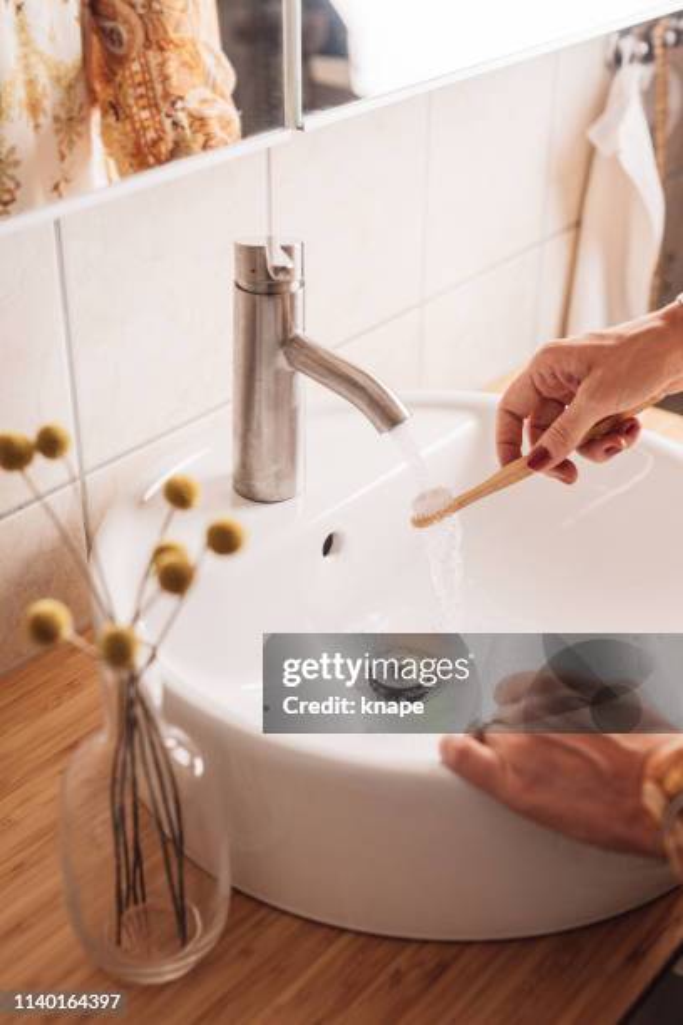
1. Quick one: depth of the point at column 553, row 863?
963 millimetres
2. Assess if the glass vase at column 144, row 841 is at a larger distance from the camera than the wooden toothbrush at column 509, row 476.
no
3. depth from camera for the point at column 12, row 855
1024 millimetres
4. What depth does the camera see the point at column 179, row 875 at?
949 millimetres
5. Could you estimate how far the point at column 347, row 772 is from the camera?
934 millimetres
